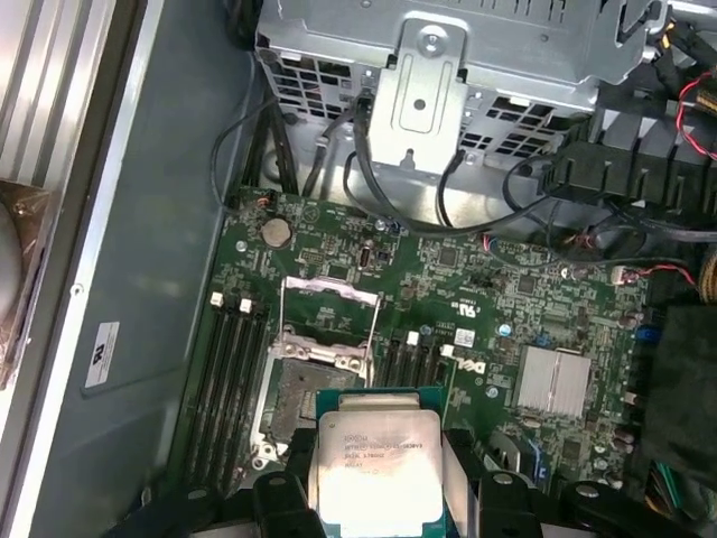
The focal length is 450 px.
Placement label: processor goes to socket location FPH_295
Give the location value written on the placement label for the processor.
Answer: FPH_295
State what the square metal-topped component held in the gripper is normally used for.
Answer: It carries out a computer's instructions and calculations.
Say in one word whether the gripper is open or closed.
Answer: Closed
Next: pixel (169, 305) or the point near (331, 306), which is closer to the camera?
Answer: pixel (169, 305)
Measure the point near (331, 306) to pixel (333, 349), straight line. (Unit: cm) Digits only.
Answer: 3
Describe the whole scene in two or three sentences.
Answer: The view looks down into an open metal computer case with a green circuit board, dark memory slots, black cables and a finned silver heatsink. In the foreground, black gripper fingers hold a square metallic processor. An open socket frame sits on the board just beyond it.
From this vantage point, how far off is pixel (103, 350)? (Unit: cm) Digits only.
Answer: 21
